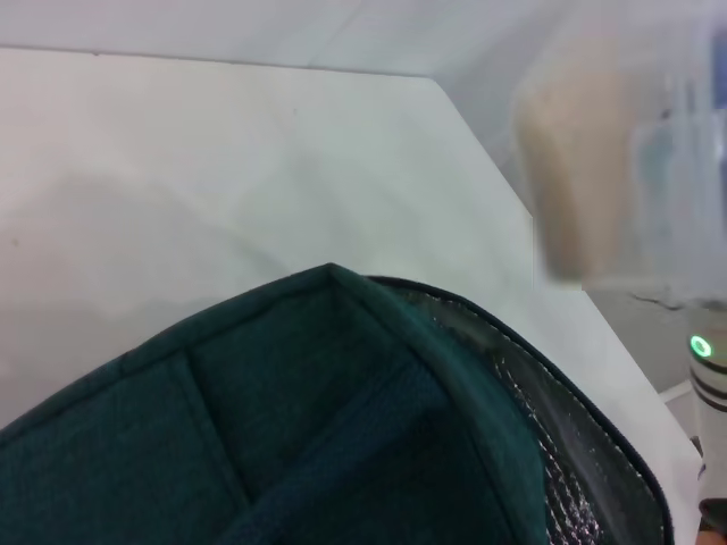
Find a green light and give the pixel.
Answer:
(700,346)

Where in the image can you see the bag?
(284, 420)

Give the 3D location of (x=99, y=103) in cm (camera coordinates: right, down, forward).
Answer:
(-16.1, -10.8, 43.8)

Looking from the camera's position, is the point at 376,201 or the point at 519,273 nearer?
the point at 376,201

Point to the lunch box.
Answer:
(613, 158)

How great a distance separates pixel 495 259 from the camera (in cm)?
72.2

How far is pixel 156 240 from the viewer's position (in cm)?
41.1

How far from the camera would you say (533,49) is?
39.10 inches

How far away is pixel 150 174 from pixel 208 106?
102 mm

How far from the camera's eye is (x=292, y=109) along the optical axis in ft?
1.954

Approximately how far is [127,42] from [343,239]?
20.8 centimetres

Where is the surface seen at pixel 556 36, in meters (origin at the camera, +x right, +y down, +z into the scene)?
(0.286, -0.343, 1.000)

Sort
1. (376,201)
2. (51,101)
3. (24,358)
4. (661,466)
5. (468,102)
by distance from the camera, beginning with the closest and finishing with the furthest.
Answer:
(24,358) → (51,101) → (376,201) → (661,466) → (468,102)

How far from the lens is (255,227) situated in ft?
1.575

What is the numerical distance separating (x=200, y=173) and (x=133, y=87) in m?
0.071

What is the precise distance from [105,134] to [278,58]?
0.218m

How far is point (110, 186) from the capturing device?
1.340ft

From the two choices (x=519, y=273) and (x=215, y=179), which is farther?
(x=519, y=273)

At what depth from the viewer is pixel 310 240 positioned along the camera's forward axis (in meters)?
0.517

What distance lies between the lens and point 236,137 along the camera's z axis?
1.705ft
